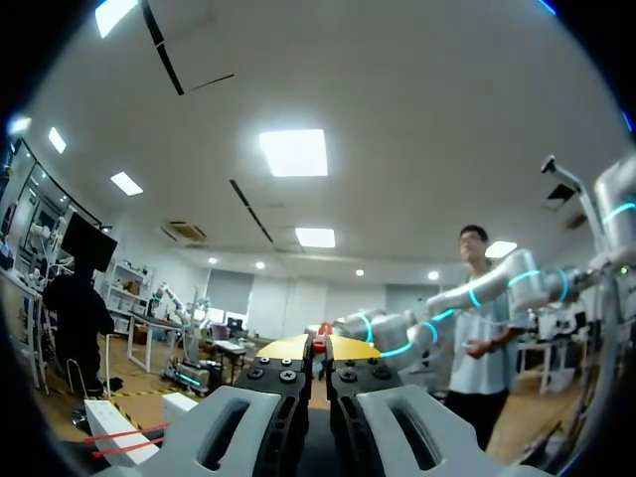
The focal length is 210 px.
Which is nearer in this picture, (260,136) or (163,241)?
(260,136)

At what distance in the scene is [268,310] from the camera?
4872 millimetres

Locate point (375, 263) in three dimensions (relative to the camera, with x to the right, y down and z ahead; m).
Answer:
(1.030, 0.359, 4.046)

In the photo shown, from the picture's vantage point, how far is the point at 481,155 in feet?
5.001

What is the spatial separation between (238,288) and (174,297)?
2.942 metres

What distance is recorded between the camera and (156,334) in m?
3.674

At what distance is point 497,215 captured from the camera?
2.303 metres

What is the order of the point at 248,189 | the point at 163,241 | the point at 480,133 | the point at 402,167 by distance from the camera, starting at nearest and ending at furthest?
1. the point at 480,133
2. the point at 402,167
3. the point at 248,189
4. the point at 163,241

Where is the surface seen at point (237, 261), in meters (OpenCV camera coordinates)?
(-2.002, 0.381, 4.642)

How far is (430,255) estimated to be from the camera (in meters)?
3.795

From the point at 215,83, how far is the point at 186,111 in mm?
454

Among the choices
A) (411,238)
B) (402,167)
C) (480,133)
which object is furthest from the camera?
(411,238)

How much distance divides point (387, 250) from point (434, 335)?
10.857 ft

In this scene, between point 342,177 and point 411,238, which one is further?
point 411,238

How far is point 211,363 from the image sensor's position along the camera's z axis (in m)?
2.099

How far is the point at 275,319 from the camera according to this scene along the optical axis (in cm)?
478.5

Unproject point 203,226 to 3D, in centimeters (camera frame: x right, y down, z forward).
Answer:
(-221.8, -36.3, 346.1)

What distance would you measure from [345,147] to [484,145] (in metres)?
1.404

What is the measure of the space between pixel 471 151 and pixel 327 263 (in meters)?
3.333

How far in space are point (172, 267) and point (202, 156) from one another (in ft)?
12.921

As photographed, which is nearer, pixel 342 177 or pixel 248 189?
pixel 342 177

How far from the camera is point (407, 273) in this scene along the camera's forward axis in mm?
4423

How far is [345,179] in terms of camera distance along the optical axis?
2.212 meters
